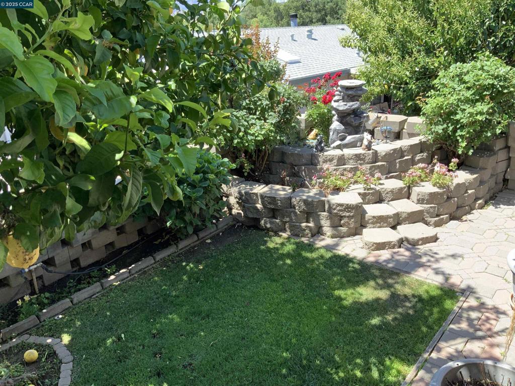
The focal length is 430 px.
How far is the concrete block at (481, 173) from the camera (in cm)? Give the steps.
Edges: (461, 169), (491, 172)
Physical size: about 29.0 cm
Size in pixels = sqrt((491 - 461)^2 + (172 - 169)^2) = 30 px
Distance = focal length * physical size / size in pixels = 430 * 29.0 / 30 = 415.7 cm
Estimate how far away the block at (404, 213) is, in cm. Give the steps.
Edges: (388, 202), (423, 218)
Physical size: about 46.5 cm
Size in pixels = sqrt((423 - 388)^2 + (218 - 202)^2) = 38 px
Distance = focal length * physical size / size in pixels = 430 * 46.5 / 38 = 526.2 cm
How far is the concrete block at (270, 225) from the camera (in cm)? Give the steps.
Edges: (259, 222), (285, 227)
Physical size: about 33.0 cm
Size in pixels = sqrt((285 - 259)^2 + (227 - 222)^2) = 26 px
Distance = focal length * physical size / size in pixels = 430 * 33.0 / 26 = 545.8 cm
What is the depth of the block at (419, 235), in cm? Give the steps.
Edges: (401, 237), (436, 232)
Physical size: about 40.5 cm
Size in pixels = sqrt((436 - 401)^2 + (237 - 232)^2) = 35 px
Distance = focal length * physical size / size in pixels = 430 * 40.5 / 35 = 497.6 cm
